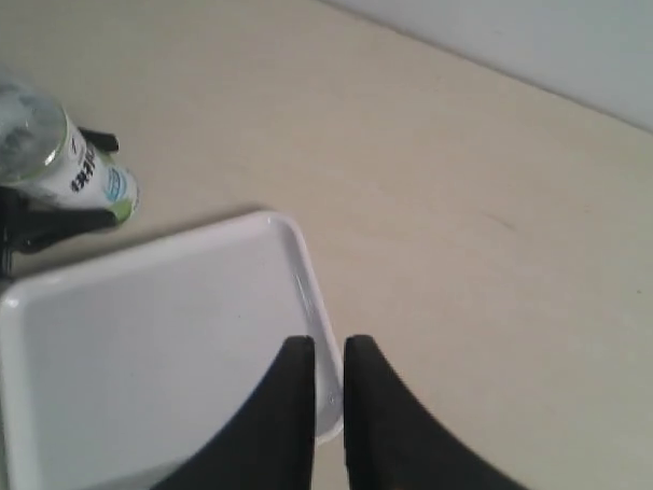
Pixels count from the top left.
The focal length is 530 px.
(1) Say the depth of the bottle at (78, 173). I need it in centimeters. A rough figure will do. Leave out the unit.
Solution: 36
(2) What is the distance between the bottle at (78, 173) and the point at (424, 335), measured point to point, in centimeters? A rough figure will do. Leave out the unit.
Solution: 28
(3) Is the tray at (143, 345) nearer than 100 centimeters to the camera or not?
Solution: yes
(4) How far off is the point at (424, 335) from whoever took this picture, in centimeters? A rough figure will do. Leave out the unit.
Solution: 43
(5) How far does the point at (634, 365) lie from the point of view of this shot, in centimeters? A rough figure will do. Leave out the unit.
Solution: 42
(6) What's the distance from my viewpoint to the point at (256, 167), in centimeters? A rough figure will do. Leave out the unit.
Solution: 48
